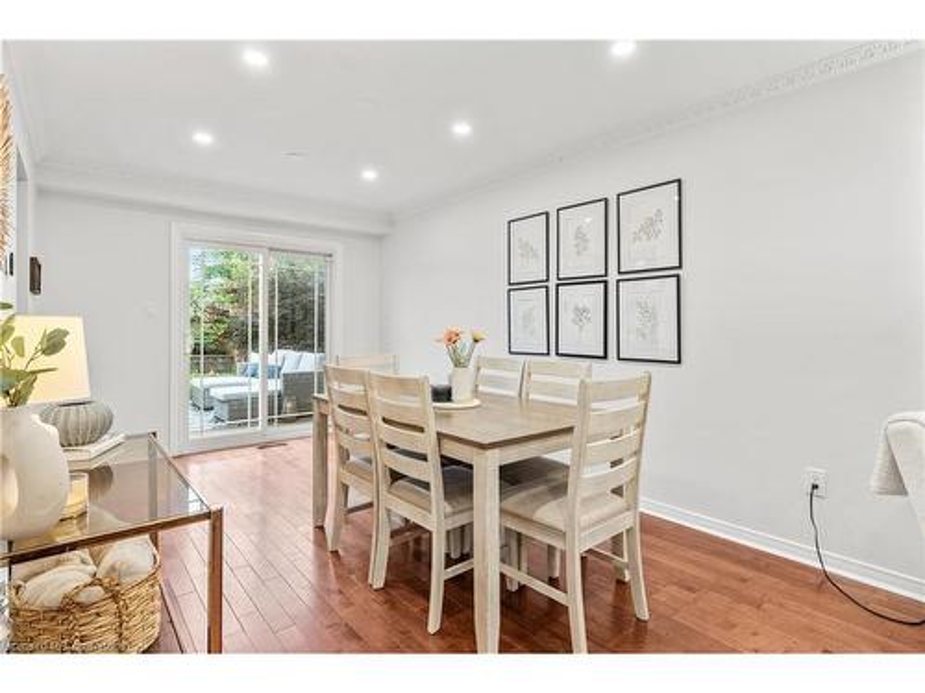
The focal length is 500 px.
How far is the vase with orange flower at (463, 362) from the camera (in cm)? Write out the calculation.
Edges: (463, 329), (451, 404)
True size ≈ 37.1 cm
Size in pixels = √((463 − 451)² + (404 − 329)²) = 76 px
Depth = focal length × true size / size in pixels = 500 × 37.1 / 76 = 244.1 cm
